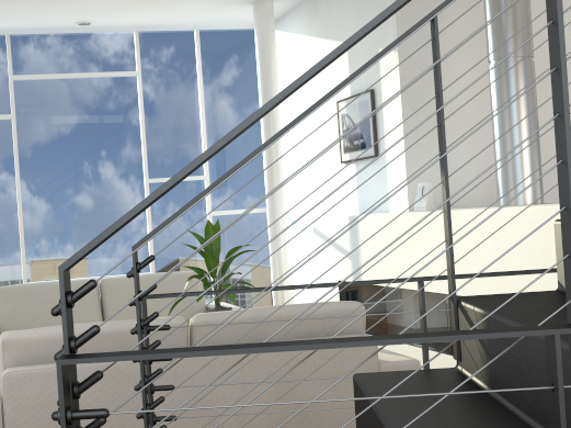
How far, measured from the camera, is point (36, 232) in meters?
7.42

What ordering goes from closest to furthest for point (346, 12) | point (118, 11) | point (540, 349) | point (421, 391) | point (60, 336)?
point (540, 349) < point (421, 391) < point (60, 336) < point (346, 12) < point (118, 11)

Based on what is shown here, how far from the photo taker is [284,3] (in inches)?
280

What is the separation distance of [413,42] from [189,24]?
245 centimetres

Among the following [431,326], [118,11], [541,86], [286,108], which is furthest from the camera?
[286,108]

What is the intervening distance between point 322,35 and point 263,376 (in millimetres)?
3956

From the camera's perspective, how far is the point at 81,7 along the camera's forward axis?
664cm

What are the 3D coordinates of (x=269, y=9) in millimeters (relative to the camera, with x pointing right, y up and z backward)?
(-121, 1453, -6934)

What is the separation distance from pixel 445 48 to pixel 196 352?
463 centimetres

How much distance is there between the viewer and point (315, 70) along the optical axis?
140 centimetres

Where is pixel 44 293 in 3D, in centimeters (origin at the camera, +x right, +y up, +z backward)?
(-144, -48, -572)

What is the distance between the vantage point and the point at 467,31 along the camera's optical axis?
5.70 meters

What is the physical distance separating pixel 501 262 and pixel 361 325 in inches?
38.1

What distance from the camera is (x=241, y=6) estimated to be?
7068 mm

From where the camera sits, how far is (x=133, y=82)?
768 cm

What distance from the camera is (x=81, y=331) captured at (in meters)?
3.16

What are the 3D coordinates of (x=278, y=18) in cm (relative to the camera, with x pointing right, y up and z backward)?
(-6, 153, -763)

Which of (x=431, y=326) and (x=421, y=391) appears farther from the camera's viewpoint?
(x=431, y=326)

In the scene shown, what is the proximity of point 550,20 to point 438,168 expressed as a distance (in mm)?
4283

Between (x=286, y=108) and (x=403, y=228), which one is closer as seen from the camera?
(x=403, y=228)

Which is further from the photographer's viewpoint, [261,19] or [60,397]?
[261,19]

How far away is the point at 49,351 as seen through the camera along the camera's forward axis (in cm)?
314

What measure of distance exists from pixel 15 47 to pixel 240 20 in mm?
1760
